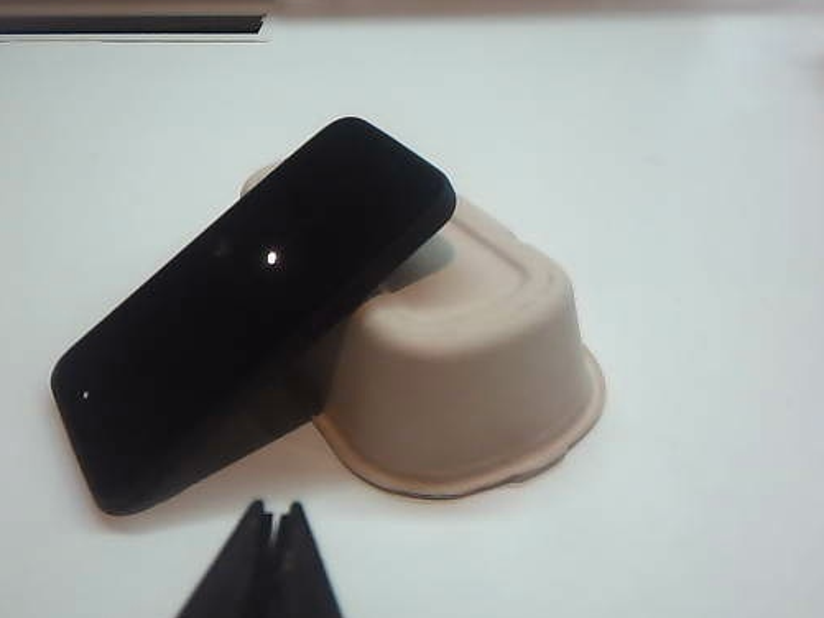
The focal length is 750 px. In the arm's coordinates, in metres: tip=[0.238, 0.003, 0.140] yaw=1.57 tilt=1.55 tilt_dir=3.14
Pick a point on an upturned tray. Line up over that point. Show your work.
Upturned tray: pixel (471, 352)
Going straight down, the gripper lands: below the picture
Gap right in the picture ≈ 0.046 m
Gap up in the picture ≈ 0.125 m
Picture right, in the arm's axes = (cos(yaw), sin(yaw)) = (cos(1.57), sin(1.57)) = (0.001, 1.000)
Picture up, in the arm's axes = (-sin(yaw), cos(yaw)) = (-1.000, 0.001)
Move = gap right · picture right + gap up · picture up = 0.046 · (0.001, 1.000) + 0.125 · (-1.000, 0.001) = (-0.125, 0.046) m
Target = tip + move = (0.238, 0.003) + (-0.125, 0.046) = (0.113, 0.049) m
Distance to move = √((-0.125)² + 0.046²) = 0.133 m
Already lined up (within 0.02 m)? 0.133 ≥ 0.02, so no
